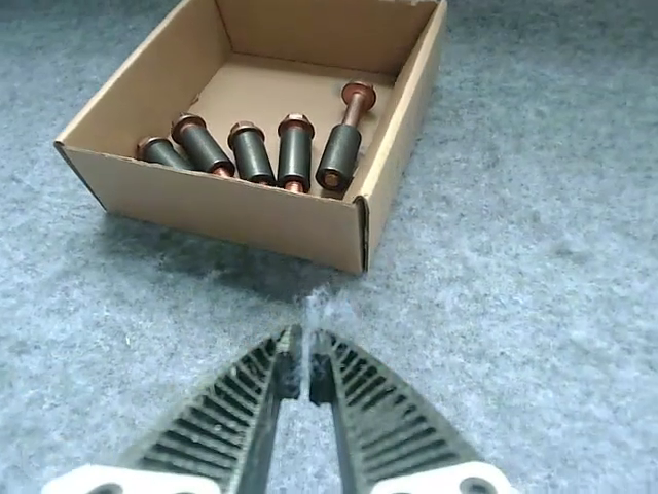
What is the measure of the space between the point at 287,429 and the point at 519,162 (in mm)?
180

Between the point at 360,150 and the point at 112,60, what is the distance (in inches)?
8.18

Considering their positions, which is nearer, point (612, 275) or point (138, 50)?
point (612, 275)

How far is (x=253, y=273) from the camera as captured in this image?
223mm

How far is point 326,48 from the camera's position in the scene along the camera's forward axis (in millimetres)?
299

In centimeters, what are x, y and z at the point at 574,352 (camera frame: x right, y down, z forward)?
(9.5, 4.3, 18.9)

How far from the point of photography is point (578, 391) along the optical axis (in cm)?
18.0

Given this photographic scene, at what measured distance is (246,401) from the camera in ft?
0.317

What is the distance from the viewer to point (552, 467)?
16.6cm

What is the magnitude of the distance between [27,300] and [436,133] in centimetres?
23.0

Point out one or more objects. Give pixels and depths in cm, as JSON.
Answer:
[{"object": "grey bench", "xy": [535, 257], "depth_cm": 21.6}, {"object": "cardboard box", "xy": [238, 210], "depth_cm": 21.0}]

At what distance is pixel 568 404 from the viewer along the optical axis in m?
0.178

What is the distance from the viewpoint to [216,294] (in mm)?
218

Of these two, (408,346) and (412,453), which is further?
(408,346)

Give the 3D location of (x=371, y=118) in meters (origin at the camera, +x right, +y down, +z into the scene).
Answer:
(0.019, -0.077, 0.277)

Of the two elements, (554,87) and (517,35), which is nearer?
(554,87)

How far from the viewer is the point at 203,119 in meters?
0.266

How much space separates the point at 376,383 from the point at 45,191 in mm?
247
